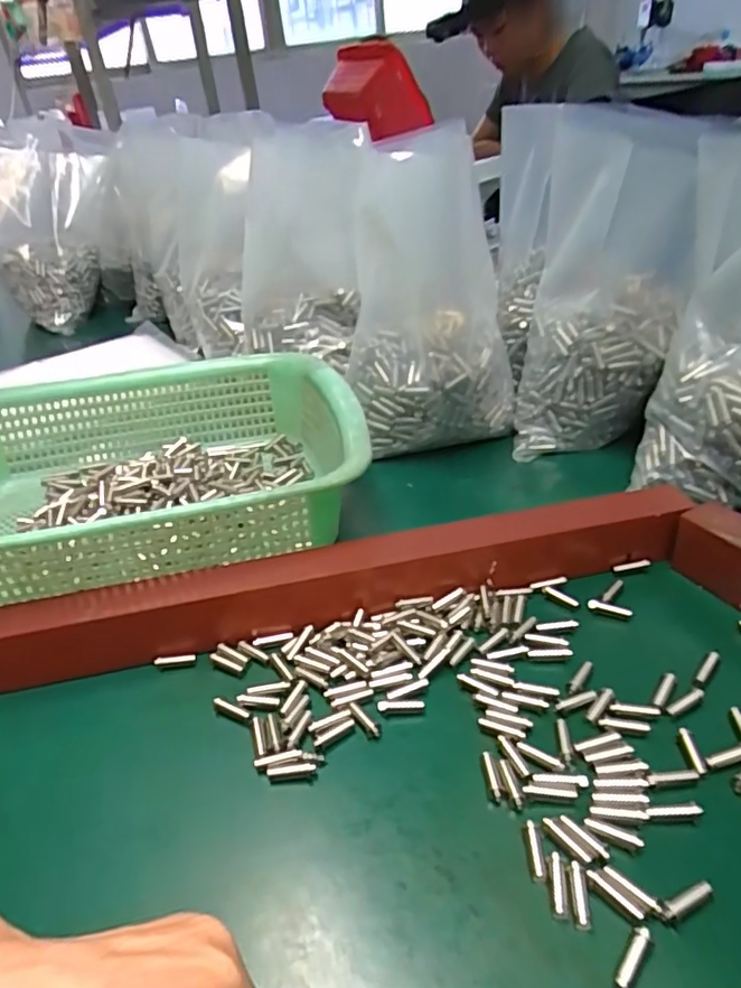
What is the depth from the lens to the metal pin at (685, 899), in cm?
22.6
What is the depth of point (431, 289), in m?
0.428
